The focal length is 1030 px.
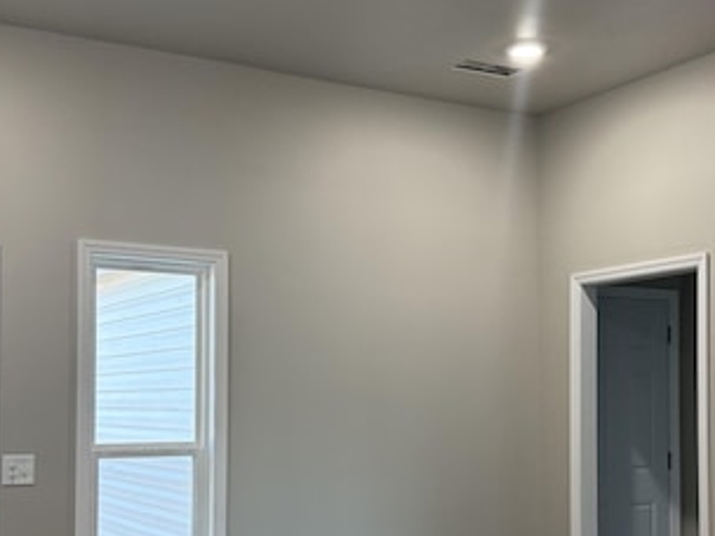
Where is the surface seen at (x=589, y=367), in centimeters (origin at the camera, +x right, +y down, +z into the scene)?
(128, 55, 559)

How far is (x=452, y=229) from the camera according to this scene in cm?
572

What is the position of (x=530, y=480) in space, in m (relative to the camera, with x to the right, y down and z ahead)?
(0.99, 1.21, 5.75)

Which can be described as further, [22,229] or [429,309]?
[429,309]

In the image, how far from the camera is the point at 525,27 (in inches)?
183

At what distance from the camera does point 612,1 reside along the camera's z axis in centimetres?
435

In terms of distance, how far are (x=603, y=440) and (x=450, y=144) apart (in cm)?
198

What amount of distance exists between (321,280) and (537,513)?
1.85m

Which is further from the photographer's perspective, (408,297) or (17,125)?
(408,297)

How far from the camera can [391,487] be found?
534 centimetres

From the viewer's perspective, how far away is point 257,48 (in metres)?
4.96

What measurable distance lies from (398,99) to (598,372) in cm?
199

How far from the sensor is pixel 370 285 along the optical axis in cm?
541

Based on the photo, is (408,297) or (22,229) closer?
(22,229)

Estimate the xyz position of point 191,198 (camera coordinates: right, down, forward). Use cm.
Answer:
(-79, -32, 501)

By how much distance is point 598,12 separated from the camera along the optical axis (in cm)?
448

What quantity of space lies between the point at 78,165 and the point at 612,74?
104 inches

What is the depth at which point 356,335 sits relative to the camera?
535 centimetres

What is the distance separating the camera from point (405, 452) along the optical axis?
213 inches

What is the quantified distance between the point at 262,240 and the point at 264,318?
15.1 inches

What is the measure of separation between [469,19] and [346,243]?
1351 mm
